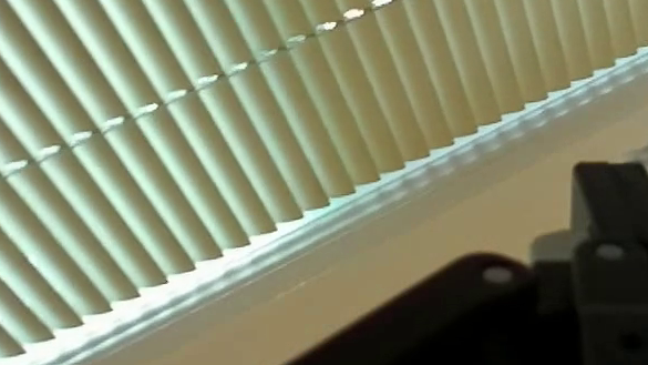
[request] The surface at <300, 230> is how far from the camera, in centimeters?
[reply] The camera is 59.6 centimeters from the surface at <300, 230>.
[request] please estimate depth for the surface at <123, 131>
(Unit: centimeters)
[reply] About 51.6 centimeters from the camera.
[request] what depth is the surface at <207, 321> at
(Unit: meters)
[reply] Close to 0.593 meters.
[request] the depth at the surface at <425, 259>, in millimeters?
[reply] About 609 millimeters from the camera.
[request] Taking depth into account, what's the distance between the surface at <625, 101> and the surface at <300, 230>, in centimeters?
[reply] Best guess: 25.5 centimeters.
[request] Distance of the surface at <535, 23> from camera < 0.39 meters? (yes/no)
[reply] no
